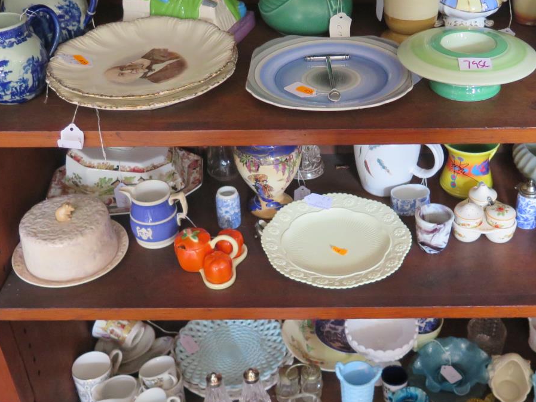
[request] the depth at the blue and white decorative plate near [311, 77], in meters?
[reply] 1.552
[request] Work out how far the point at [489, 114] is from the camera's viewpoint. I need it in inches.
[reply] 57.9
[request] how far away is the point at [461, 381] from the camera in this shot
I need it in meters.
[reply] 1.912
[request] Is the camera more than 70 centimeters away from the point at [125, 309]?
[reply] Yes
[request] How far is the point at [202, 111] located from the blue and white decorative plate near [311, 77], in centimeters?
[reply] 17.0
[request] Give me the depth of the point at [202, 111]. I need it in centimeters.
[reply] 148.7
